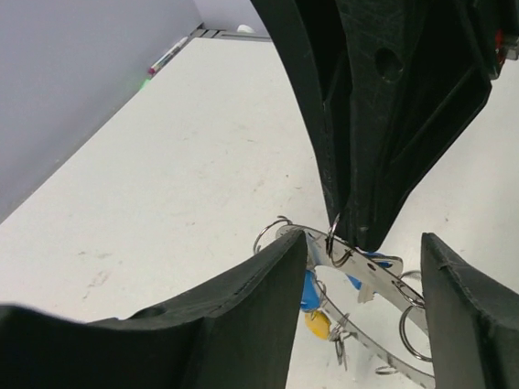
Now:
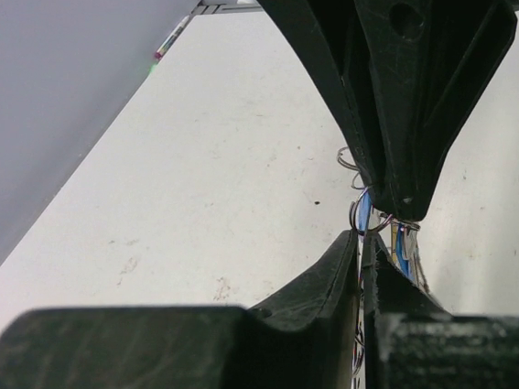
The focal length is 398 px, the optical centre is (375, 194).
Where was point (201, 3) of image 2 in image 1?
[201, 26]
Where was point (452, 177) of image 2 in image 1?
[435, 218]
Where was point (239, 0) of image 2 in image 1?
[239, 28]
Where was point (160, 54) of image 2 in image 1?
[154, 70]
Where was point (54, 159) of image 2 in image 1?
[29, 163]
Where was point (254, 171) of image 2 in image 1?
[239, 195]
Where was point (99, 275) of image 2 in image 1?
[64, 286]
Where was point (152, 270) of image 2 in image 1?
[123, 286]
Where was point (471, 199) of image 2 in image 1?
[452, 241]
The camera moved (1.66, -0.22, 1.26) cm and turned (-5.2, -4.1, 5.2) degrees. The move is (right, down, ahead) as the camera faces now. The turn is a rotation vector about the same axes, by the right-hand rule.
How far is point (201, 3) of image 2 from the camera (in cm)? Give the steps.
In image 1: (201, 26)
Lens distortion: small
Corrected for the turn = (201, 26) rotated by (5.2, 4.1, -5.2) degrees = (211, 3)
Disparity in x = 211 - 201 = 10 px
Pixels from centre = 211 - 375 = -164 px
Depth = (focal length × move right - pixels from centre × move ahead) / disparity = (398 × 1.66 - (-164) × 1.26) / 10 = (660.68 - (-206.64)) / 10 = 867.32 / 10 = 86.7 cm
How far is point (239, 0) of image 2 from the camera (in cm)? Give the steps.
In image 1: (239, 28)
Lens distortion: small
Corrected for the turn = (239, 28) rotated by (5.2, 4.1, -5.2) degrees = (249, 1)
Disparity in x = 249 - 239 = 10 px
Pixels from centre = 249 - 375 = -126 px
Depth = (focal length × move right - pixels from centre × move ahead) / disparity = (398 × 1.66 - (-126) × 1.26) / 10 = (660.68 - (-158.76)) / 10 = 819.44 / 10 = 81.9 cm
